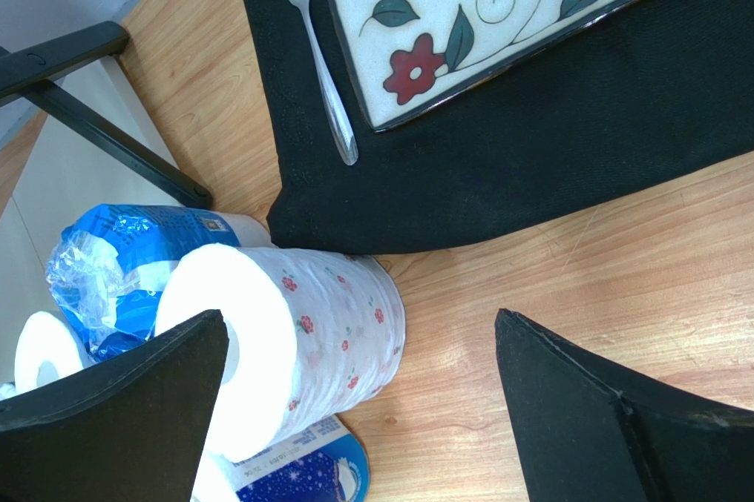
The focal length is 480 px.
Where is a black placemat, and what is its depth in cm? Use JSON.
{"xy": [691, 80], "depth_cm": 21.8}
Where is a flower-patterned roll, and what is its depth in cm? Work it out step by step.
Location: (309, 302)
Opposite edges: (249, 248), (322, 418)
Size in pixels = sqrt((322 - 249)^2 + (418 - 248)^2) = 185 px
Real size: about 9.8 cm
Distance from the camera = focal length * real size / size in pixels = 480 * 9.8 / 185 = 25.4 cm
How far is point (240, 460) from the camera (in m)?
0.240
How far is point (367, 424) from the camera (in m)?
0.334
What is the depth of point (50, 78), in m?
0.366
